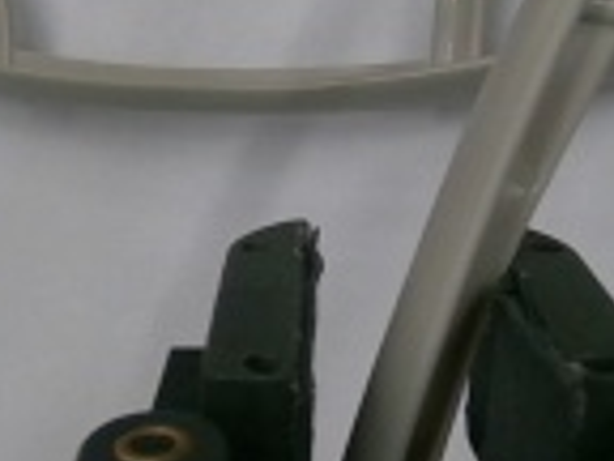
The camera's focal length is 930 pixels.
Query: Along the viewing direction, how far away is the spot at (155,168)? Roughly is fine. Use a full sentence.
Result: From the viewpoint of this photo, the spot at (155,168) is 20 centimetres away.
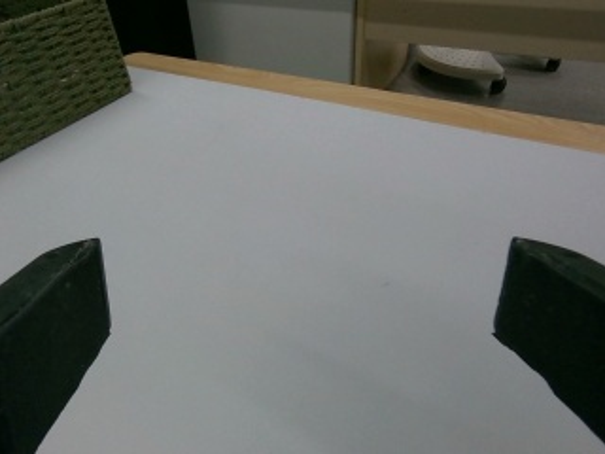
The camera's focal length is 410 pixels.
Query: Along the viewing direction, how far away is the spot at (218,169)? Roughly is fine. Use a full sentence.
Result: From the viewpoint of this photo, the spot at (218,169) is 38 centimetres away.
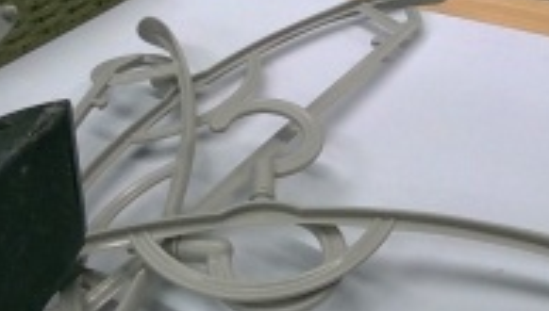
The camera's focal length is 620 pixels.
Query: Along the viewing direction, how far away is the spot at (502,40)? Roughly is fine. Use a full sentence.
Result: From the viewpoint of this photo, the spot at (502,40) is 44 centimetres away.
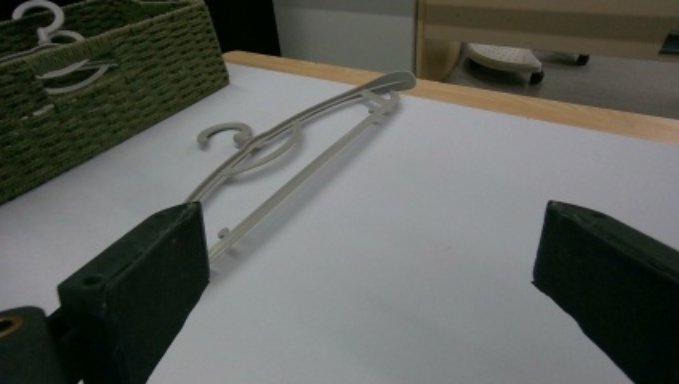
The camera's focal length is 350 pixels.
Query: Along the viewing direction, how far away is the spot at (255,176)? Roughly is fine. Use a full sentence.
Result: From the viewpoint of this photo, the spot at (255,176) is 36 centimetres away.
